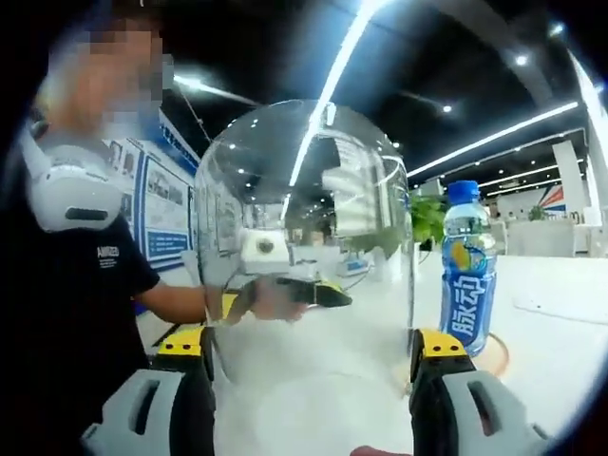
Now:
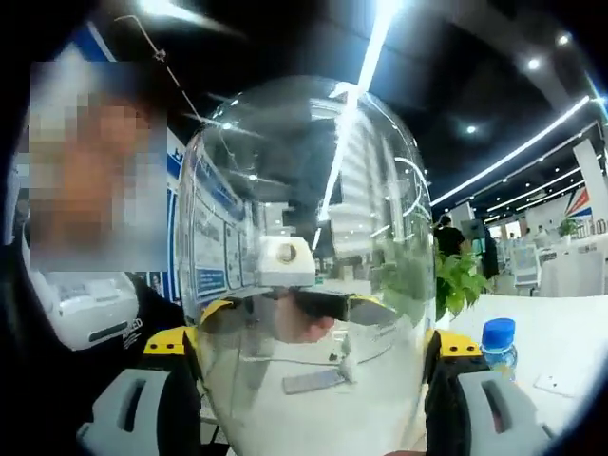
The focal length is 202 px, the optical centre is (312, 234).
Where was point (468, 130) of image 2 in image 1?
[444, 109]
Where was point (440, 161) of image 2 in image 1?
[411, 137]
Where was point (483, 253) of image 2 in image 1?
hidden
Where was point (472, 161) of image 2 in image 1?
[445, 141]
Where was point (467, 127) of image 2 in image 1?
[443, 107]
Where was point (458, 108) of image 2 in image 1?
[436, 89]
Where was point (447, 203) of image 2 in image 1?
[417, 179]
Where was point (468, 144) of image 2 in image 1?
[443, 123]
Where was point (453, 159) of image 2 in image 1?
[426, 136]
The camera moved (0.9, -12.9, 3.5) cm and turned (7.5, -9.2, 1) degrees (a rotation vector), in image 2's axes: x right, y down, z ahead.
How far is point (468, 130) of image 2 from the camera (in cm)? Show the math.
Same point in image 1: (444, 109)
Lens distortion: too large to triangulate
Depth ~ 213.4 cm
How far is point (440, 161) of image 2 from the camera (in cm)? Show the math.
Same point in image 1: (411, 137)
Lens distortion: too large to triangulate
Depth ~ 301.9 cm
